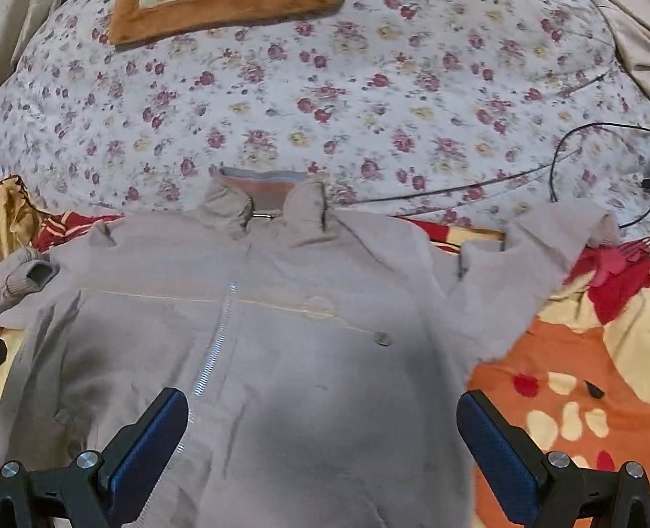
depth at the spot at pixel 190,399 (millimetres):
211
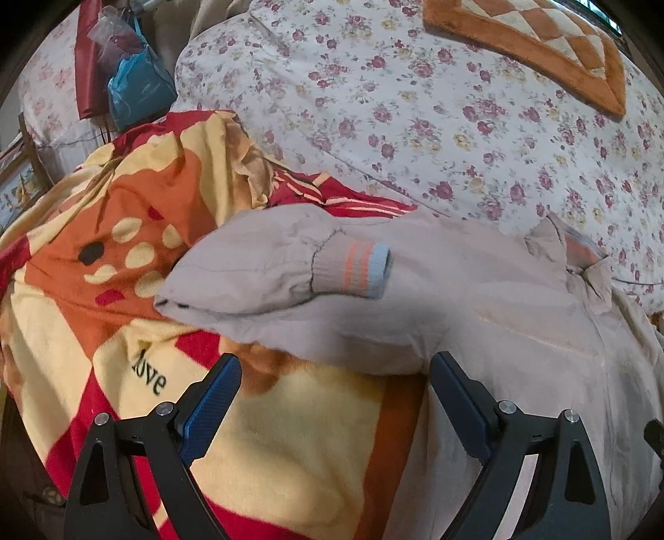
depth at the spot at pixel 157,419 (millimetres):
61
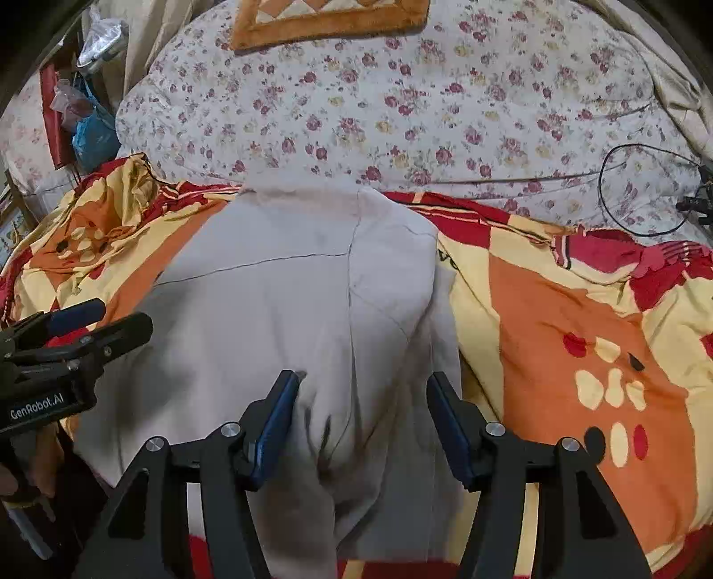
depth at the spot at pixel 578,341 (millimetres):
186
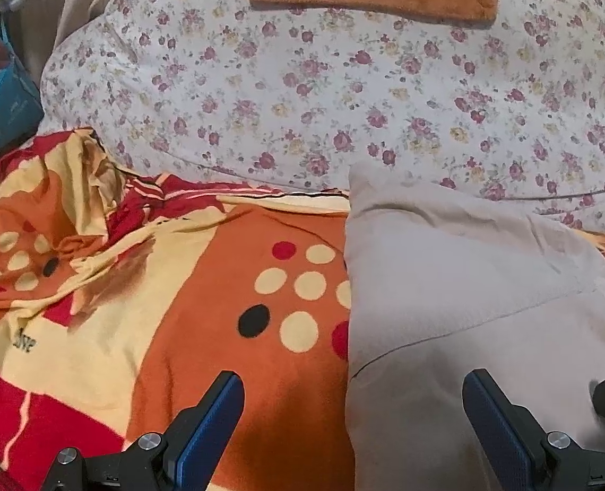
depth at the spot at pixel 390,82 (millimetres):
533
